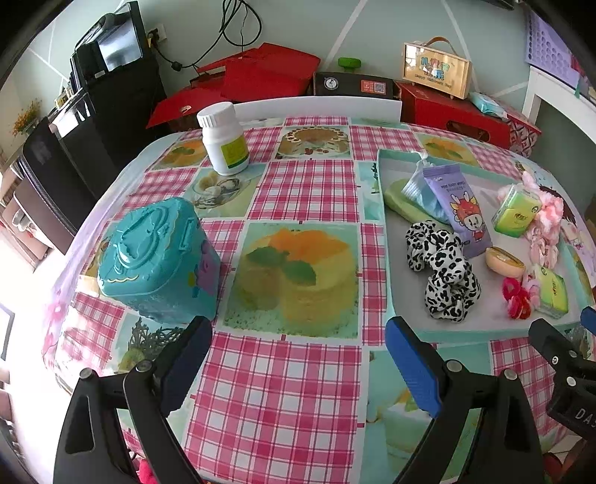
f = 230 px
I want to know how far the white pill bottle at (x=224, y=138) is from the camera. Measure in inches. -> 10.2 in
What is the depth value of the leopard scrunchie at (x=443, y=272) in inches? -> 5.8 in
What distance is there between the white pill bottle at (x=224, y=138) and the leopard scrunchie at (x=443, y=272) in inches? -> 11.3 in
Is the spot at (x=260, y=343) or the teal lidded box at (x=160, y=261) the nearer one? -> the teal lidded box at (x=160, y=261)
